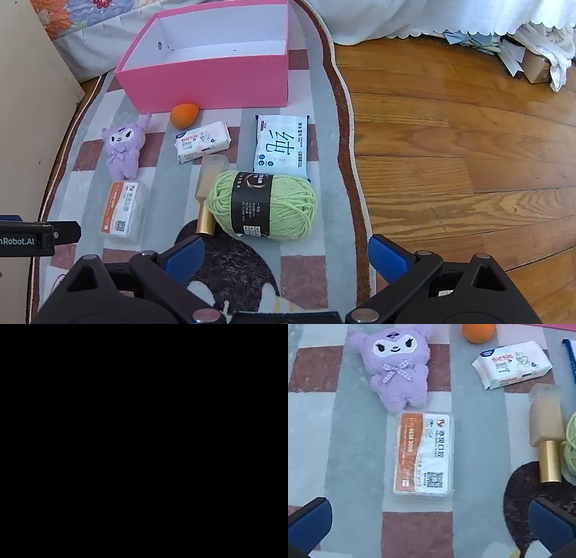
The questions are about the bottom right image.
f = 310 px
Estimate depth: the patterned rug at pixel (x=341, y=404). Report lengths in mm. 352 millimetres.
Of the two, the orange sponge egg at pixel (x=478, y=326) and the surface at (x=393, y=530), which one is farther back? The orange sponge egg at pixel (x=478, y=326).
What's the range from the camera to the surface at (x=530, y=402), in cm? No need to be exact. 34 centimetres.
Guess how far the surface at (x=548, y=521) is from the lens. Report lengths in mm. 115 millimetres.
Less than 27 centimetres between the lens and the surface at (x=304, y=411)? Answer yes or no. No.
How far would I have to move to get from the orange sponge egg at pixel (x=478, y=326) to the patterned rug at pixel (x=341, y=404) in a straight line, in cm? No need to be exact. 19 centimetres.
